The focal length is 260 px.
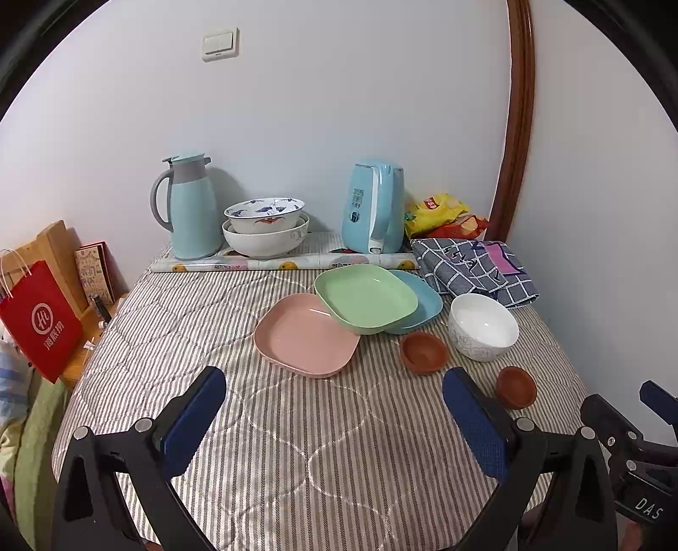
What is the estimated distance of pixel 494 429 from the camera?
6.2 centimetres

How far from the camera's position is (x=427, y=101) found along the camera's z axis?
1.777ft

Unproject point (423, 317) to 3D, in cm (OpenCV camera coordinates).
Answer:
(13.8, 6.7, 41.0)

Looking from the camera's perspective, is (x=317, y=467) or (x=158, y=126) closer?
(x=317, y=467)

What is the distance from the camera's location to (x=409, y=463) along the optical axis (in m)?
0.227

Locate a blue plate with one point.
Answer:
[422,303]

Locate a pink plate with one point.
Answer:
(303, 337)

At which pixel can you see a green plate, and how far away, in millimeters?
(367, 299), 415 millimeters

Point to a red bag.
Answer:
(39, 320)

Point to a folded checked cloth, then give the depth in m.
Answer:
[473, 269], 0.504 m

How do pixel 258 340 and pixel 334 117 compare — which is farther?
pixel 334 117

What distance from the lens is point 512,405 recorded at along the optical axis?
0.257 metres

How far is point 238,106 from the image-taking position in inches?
19.77

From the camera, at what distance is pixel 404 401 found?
297 millimetres

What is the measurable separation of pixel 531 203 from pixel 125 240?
121.6 centimetres

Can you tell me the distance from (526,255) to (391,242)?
0.436 meters

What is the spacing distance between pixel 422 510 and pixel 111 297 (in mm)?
995

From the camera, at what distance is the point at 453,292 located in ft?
1.430

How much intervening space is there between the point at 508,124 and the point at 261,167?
28.29 inches

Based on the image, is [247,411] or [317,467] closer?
[317,467]

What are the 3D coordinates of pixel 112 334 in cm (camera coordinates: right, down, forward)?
(-42.1, 9.9, 34.0)

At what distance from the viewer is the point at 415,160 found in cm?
62.9

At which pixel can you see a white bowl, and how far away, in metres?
(484, 326), 0.387 metres
